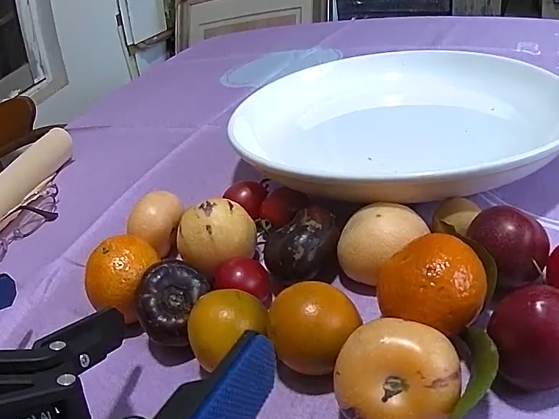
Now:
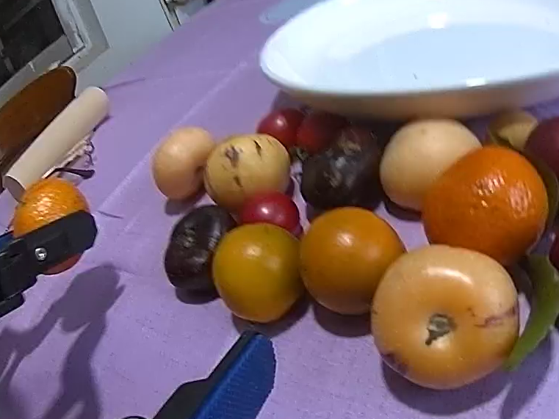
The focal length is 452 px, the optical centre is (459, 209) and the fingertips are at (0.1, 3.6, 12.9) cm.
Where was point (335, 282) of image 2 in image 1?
[300, 346]
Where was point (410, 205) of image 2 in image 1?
[365, 281]
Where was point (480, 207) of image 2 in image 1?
[428, 286]
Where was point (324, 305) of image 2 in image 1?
[288, 366]
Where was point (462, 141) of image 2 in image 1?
[412, 225]
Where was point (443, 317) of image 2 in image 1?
[397, 379]
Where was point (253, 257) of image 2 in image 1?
[226, 320]
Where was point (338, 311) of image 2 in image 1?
[301, 371]
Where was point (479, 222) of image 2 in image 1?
[427, 299]
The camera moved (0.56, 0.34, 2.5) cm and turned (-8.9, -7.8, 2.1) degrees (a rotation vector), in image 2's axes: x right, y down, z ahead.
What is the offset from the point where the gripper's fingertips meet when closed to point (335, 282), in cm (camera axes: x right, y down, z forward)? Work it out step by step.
Match in image 1: (300, 346)
Lens distortion: too large to triangulate
Estimated depth ≈ 14.7 cm
Right of the camera ≈ -4.2 cm
Down from the camera ≈ 2.5 cm
Offset = (right, down, depth) - fingertips = (-4.2, 2.5, 14.7) - (0.1, 3.6, 12.9) = (-4.3, -1.1, 1.8) cm
Between the fingers? no
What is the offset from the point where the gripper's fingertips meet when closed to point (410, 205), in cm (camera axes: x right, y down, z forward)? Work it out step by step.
Match in image 1: (365, 281)
Lens distortion: too large to triangulate
Estimated depth ≈ 19.5 cm
Right of the camera = (x - centre x) * depth / focal length = (410 - 459) * 19.5 / 452 = -2.1 cm
Down from the camera = (y - centre y) * depth / focal length = (205 - 209) * 19.5 / 452 = -0.2 cm
Offset = (right, down, depth) - fingertips = (-2.1, -0.2, 19.5) - (0.1, 3.6, 12.9) = (-2.2, -3.8, 6.6) cm
Between the fingers? no
